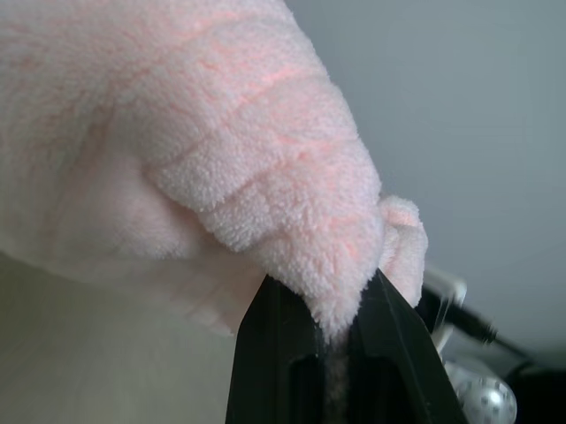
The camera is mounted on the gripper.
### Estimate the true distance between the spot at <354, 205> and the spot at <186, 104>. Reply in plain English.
The Euclidean distance from the spot at <354, 205> to the spot at <186, 104> measures 36 millimetres.

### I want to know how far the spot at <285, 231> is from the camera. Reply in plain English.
Along the camera's viewing axis, the spot at <285, 231> is 64 millimetres out.

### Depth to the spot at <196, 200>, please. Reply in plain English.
The depth at the spot at <196, 200> is 65 millimetres.

